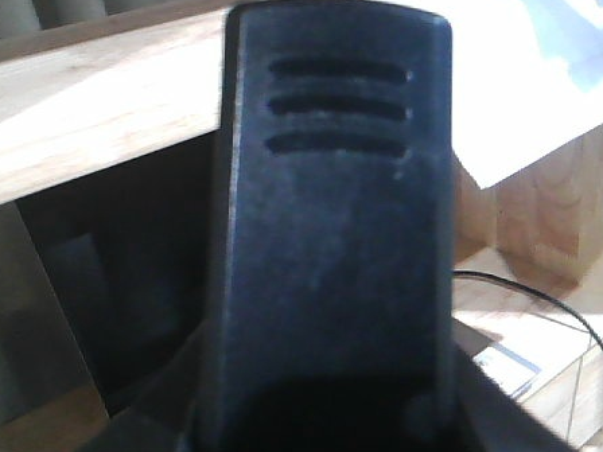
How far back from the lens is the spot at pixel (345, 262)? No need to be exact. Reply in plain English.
It's about 9 centimeters away.

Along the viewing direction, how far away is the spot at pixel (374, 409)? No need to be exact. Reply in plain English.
Depth: 8 centimeters.

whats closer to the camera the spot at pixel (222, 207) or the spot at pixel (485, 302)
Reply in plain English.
Looks like the spot at pixel (222, 207).

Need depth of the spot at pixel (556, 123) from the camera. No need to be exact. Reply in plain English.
Close to 38 centimeters.

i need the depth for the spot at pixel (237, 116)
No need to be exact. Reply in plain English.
That's 9 centimeters.

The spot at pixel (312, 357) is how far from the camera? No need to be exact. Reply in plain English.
It's 8 centimeters away.

